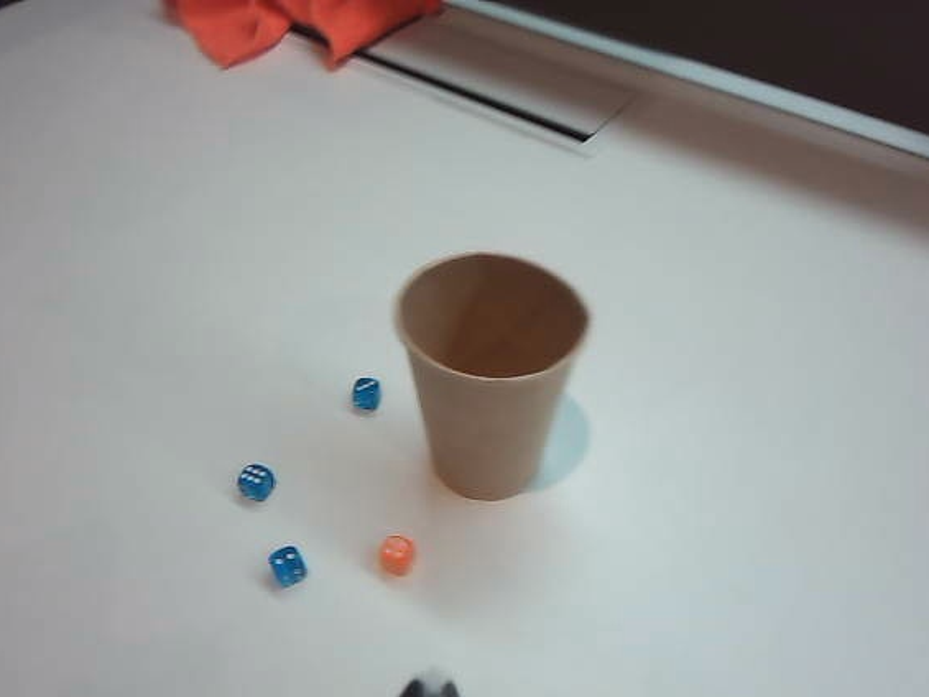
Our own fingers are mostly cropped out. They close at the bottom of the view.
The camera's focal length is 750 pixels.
[INFO] the paper cup distance (gripper tips) (millimeters): 248
